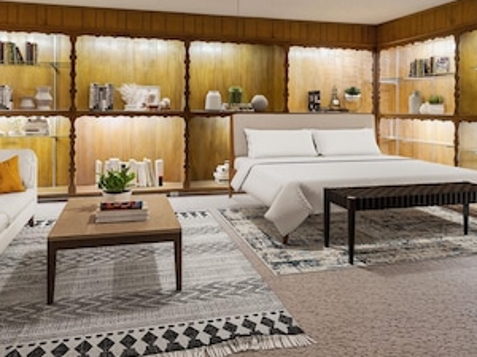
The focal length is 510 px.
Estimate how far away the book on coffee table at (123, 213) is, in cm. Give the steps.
Edges: (93, 214), (147, 210)
Real size ≈ 37.5 cm
Size in the image = sqrt((147 - 93)^2 + (214 - 210)^2) = 54 px
Depth = focal length * real size / size in the image = 510 * 37.5 / 54 = 354.2 cm
